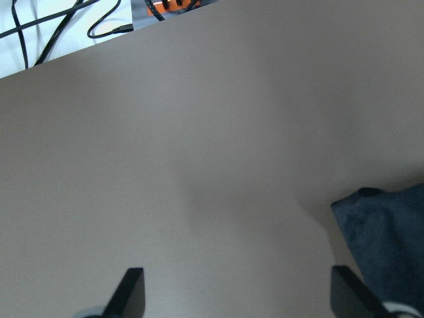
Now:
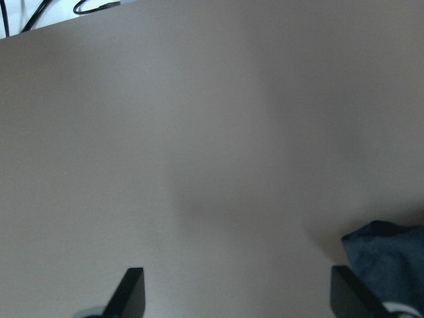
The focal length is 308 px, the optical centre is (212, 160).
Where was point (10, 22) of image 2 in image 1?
[28, 50]
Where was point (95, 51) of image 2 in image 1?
[111, 78]
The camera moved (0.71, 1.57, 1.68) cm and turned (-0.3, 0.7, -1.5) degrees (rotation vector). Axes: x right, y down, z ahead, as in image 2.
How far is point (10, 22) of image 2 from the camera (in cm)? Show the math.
Same point in image 1: (28, 50)
Lens distortion: small
With the camera's turn undone = (28, 50) rotated by (0.3, -0.7, 1.5) degrees = (25, 42)
Disparity in y = 42 - 22 = 20 px
Pixels from centre = 42 - 160 = -118 px
Depth = (focal length * move down - pixels from centre * move ahead) / disparity = (308 * 1.57 - (-118) * 1.68) / 20 = (483.56 - (-198.24)) / 20 = 681.8 / 20 = 34.1 cm
